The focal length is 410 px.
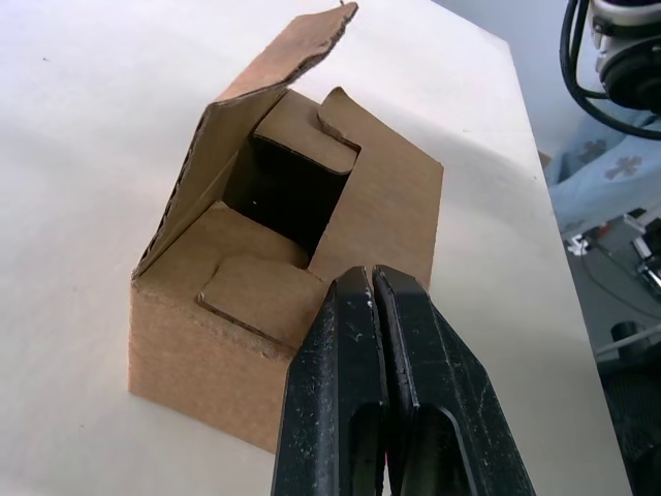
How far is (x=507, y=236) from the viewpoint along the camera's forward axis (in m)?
0.274

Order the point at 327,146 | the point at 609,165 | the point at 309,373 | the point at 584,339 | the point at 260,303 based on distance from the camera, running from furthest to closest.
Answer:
the point at 609,165
the point at 584,339
the point at 327,146
the point at 260,303
the point at 309,373

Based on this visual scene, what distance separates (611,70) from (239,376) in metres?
0.295

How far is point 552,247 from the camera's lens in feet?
0.941

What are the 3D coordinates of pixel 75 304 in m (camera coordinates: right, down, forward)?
(-0.086, 0.019, 0.136)

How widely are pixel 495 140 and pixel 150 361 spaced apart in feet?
1.138

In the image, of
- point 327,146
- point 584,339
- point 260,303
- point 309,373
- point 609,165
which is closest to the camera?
point 309,373

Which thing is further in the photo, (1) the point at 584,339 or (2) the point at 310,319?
(1) the point at 584,339

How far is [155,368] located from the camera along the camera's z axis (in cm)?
10.7

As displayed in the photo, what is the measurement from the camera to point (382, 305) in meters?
0.076

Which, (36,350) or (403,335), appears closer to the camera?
(403,335)

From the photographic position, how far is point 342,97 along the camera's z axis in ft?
0.526

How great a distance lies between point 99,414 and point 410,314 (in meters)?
0.100

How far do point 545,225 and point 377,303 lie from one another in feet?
0.896

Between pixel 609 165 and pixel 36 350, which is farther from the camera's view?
pixel 609 165

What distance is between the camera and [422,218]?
141mm

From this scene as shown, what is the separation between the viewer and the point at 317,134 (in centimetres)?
14.0

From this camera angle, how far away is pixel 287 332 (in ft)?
0.304

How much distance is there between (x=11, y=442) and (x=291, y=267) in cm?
9.1

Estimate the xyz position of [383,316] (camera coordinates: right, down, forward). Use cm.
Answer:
(0.9, 1.3, 7.3)

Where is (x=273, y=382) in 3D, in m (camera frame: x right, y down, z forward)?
(-0.014, 0.032, 0.096)

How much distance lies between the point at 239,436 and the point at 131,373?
1.45 inches

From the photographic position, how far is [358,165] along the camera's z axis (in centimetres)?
14.1
